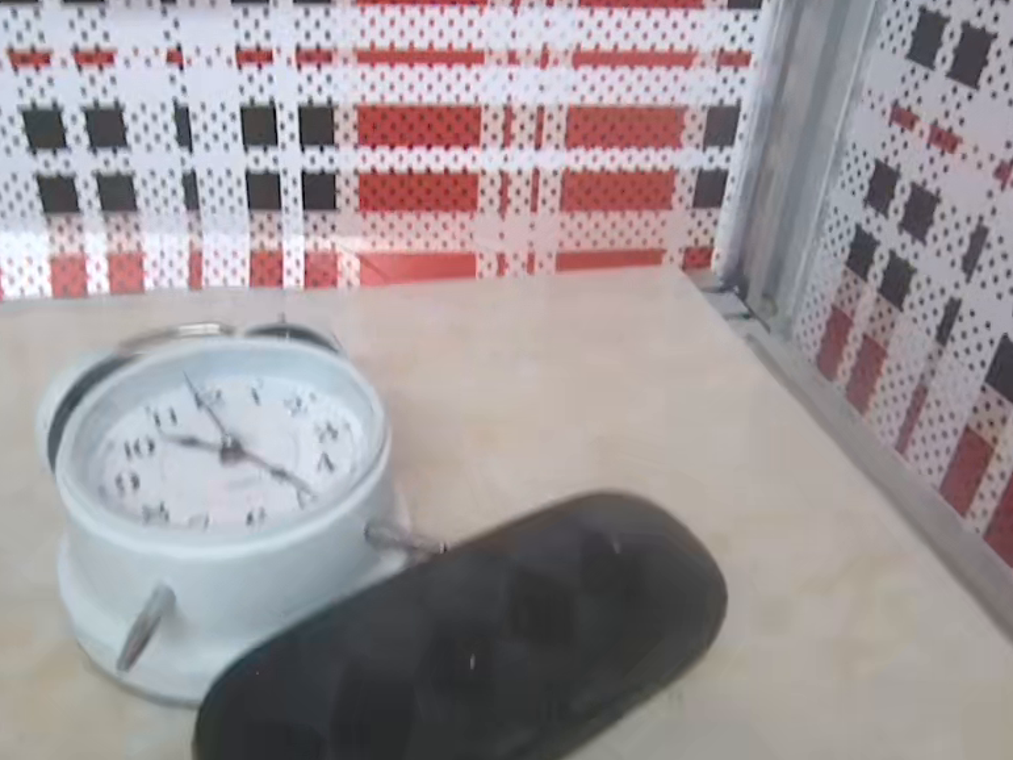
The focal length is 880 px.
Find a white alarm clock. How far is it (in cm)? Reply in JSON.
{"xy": [229, 504], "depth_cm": 26.3}
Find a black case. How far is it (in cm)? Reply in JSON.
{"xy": [448, 692], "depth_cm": 23.1}
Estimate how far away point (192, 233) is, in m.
0.508
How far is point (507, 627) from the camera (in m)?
0.245
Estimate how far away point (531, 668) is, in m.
0.239
